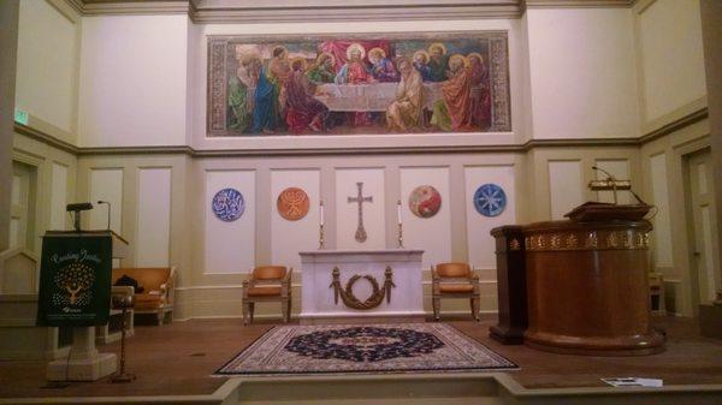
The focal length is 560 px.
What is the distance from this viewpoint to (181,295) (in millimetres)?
9727

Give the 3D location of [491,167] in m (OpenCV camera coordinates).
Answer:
(2.46, -0.66, 10.47)

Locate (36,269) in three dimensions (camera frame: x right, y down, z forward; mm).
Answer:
(-4159, 864, 7121)

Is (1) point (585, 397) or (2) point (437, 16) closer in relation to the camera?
(1) point (585, 397)

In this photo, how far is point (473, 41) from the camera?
35.2ft

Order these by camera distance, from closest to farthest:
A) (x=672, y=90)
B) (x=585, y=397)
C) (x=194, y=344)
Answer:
(x=585, y=397) < (x=194, y=344) < (x=672, y=90)

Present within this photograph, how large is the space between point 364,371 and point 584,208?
2451 mm

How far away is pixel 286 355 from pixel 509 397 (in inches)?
93.4

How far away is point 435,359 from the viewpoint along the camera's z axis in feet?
16.2

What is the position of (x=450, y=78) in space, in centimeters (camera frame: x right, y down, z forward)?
(172, -238, 1065)

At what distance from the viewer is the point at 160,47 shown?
10.2 m

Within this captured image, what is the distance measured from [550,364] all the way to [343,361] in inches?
69.8

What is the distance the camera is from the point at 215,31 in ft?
35.3

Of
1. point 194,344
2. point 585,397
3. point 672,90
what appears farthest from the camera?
point 672,90

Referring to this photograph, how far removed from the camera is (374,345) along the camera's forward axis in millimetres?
5867

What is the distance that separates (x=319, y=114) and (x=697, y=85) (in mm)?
6287

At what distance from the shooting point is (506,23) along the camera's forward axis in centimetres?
1076

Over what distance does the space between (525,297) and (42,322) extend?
450cm

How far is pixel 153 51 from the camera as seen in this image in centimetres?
1023

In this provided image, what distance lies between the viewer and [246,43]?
1070cm

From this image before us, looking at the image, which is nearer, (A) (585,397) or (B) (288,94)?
(A) (585,397)

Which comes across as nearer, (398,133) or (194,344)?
(194,344)

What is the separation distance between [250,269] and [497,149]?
5.11 metres
